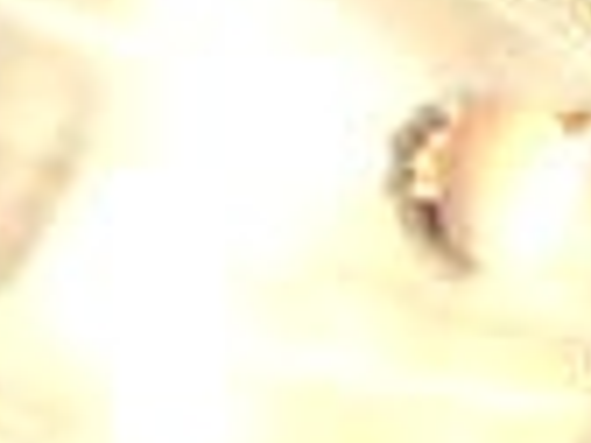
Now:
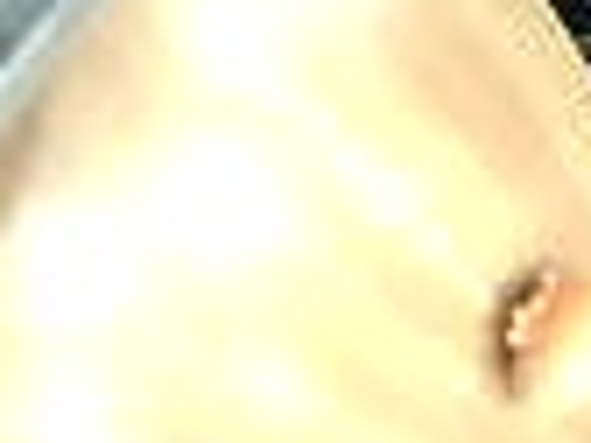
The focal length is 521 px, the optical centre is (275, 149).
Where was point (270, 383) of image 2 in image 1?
[106, 309]
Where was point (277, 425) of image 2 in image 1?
[137, 356]
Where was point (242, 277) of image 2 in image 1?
[27, 198]
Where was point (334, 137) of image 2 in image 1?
[88, 20]
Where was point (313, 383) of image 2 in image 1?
[162, 300]
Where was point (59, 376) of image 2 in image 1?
out of view
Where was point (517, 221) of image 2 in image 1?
[389, 56]
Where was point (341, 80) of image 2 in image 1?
out of view
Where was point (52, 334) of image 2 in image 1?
out of view
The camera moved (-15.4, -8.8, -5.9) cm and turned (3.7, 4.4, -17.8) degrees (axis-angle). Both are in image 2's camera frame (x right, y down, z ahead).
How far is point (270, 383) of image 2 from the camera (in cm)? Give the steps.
Same point in image 1: (106, 309)
Lens distortion: too large to triangulate
Depth: about 35.5 cm
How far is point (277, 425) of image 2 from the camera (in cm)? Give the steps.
Same point in image 1: (137, 356)
Lens distortion: too large to triangulate
Depth: about 36.1 cm
